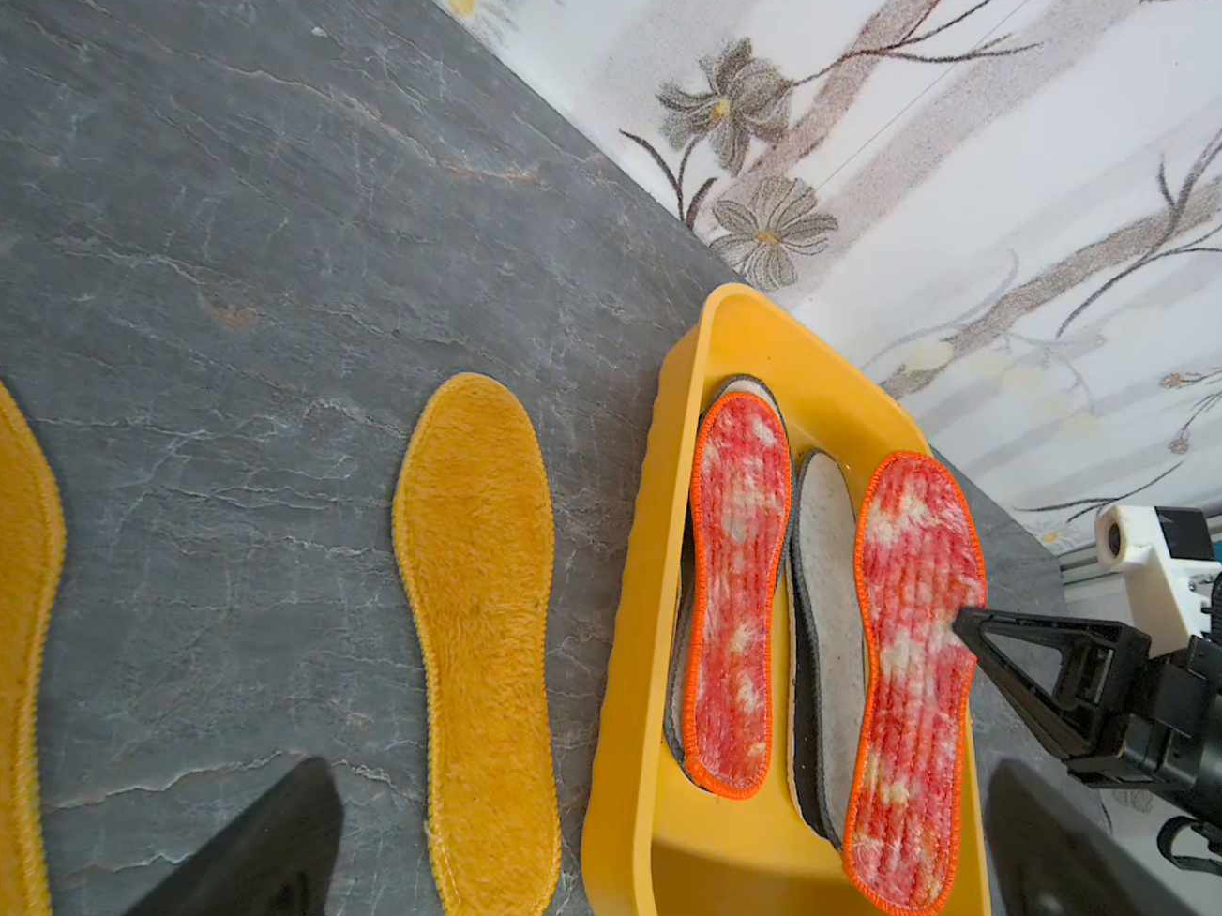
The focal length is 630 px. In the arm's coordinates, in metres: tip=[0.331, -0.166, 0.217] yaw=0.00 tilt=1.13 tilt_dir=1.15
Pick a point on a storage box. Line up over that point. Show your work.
Storage box: at (626, 662)
Spot straight below the gripper: (315, 803)
Error right in the image ≈ 0.112 m
Error up in the image ≈ 0.054 m
Image right, in the arm's axes = (cos(yaw), sin(yaw)) = (cos(0.00), sin(0.00)) = (1.000, 0.000)
Image up, in the arm's axes = (-sin(yaw), cos(yaw)) = (0.000, 1.000)
Move = error right * image right + error up * image up = 0.112 * (1.000, 0.000) + 0.054 * (0.000, 1.000) = (0.112, 0.054) m
New position = tip + move = (0.331, -0.166) + (0.112, 0.054) = (0.443, -0.112) m
Length of the move = sqrt(0.112^2 + 0.054^2) = 0.124 m
Lined up to begin with (within 0.02 m)? 0.124 >= 0.02, so no
